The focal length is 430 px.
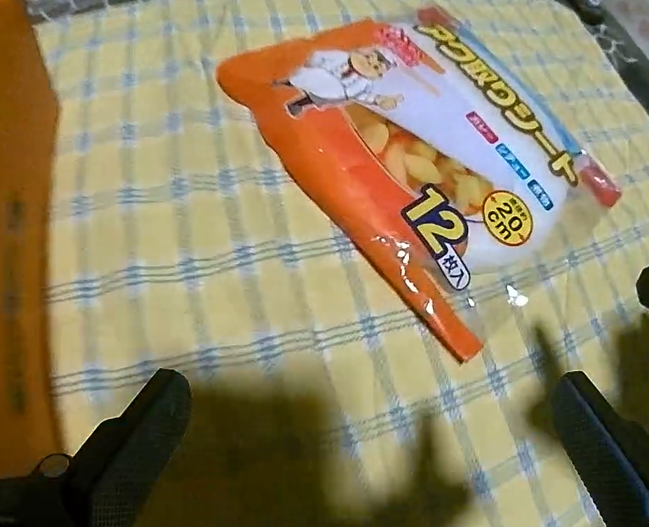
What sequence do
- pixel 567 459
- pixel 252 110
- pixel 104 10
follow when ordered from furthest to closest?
pixel 104 10 > pixel 252 110 > pixel 567 459

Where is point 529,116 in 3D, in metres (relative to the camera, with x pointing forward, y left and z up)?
(0.268, -0.142, 0.104)

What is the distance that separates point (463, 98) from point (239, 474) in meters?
0.253

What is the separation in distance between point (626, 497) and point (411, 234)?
170mm

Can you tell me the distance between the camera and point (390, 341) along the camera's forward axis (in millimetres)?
208

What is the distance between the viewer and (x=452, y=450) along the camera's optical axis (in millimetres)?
190

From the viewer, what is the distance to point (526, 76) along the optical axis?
315 mm

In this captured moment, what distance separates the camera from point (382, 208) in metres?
0.219

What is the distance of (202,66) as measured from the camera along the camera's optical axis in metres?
0.257

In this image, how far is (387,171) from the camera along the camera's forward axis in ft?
0.742

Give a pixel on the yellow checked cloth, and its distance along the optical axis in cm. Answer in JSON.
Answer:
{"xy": [232, 247], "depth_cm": 21.2}

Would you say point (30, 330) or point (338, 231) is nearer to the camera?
point (30, 330)

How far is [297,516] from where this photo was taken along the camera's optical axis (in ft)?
0.545

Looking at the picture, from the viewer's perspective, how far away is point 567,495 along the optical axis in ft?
0.606

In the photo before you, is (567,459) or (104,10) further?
(104,10)

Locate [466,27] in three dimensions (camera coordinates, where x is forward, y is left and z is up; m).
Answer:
(0.324, -0.120, 0.207)

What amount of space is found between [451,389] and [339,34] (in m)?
0.236

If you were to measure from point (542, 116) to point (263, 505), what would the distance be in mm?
301
